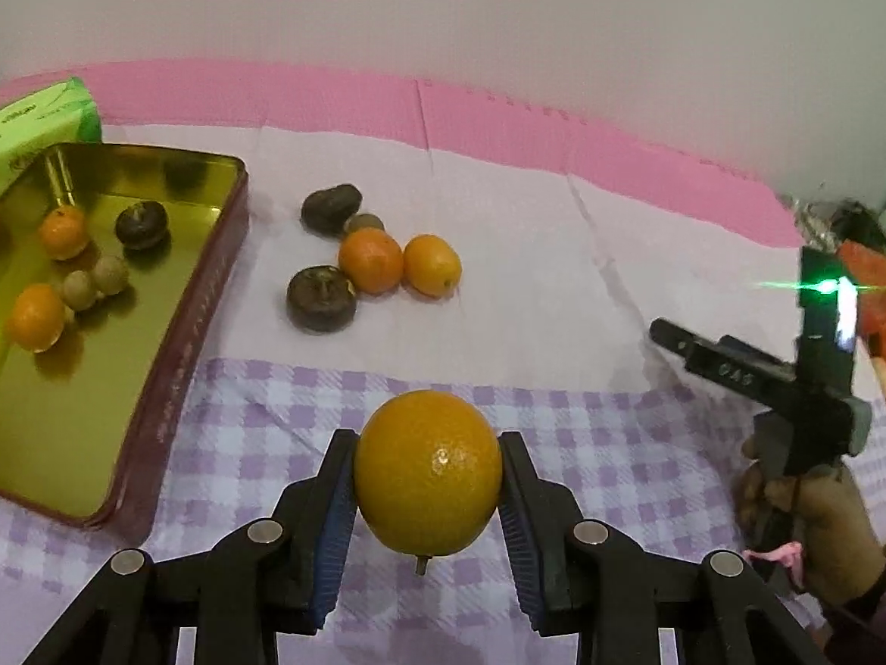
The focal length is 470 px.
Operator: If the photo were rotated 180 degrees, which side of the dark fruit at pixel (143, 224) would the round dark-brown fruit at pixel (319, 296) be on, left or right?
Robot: left
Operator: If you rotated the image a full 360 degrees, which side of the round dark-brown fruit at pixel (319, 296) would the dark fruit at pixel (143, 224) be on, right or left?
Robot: left
